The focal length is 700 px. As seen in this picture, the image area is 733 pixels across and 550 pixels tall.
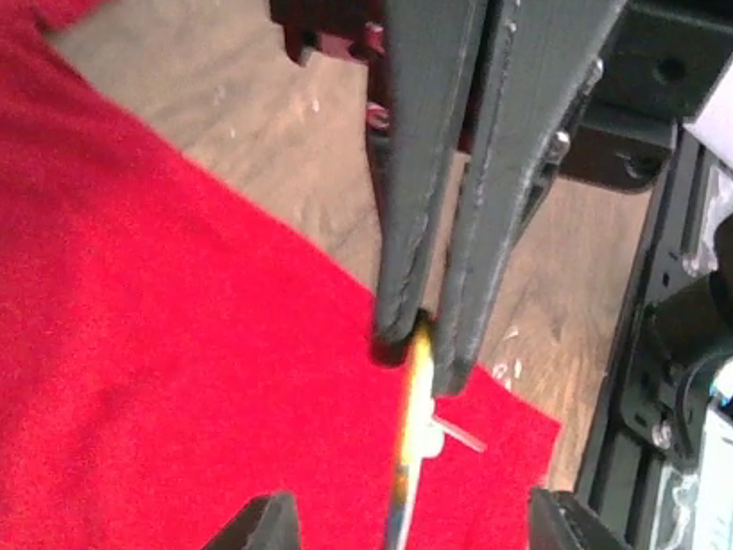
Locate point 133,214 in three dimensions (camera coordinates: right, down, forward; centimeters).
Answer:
(-11.9, -3.1, 36.6)

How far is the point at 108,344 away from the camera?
1.072 ft

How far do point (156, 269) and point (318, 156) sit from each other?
14.2cm

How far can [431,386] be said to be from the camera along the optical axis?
0.356ft

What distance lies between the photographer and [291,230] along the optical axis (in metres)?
0.409

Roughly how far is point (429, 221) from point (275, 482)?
244 millimetres

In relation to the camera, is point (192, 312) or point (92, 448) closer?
point (92, 448)

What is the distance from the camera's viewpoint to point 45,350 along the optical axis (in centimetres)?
31.2

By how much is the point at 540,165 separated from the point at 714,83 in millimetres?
63

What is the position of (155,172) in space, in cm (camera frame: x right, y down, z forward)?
(-11.4, -5.5, 38.6)

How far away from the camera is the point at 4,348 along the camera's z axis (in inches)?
12.02

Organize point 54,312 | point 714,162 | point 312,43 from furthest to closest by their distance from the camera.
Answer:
point 714,162 > point 54,312 > point 312,43

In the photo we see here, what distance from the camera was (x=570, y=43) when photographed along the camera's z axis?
114 millimetres

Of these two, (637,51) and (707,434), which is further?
(707,434)

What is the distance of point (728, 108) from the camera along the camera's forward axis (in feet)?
2.277

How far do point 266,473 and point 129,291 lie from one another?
10.9cm

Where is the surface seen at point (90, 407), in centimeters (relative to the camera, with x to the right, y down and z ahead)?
(-11.9, 5.7, 30.8)

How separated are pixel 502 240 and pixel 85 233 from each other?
287 millimetres

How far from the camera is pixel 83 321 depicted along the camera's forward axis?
12.87 inches

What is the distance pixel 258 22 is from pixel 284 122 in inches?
3.59

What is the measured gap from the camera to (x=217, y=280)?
1.208 feet

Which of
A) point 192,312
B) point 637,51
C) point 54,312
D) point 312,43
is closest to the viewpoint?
point 637,51

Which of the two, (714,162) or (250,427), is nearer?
(250,427)
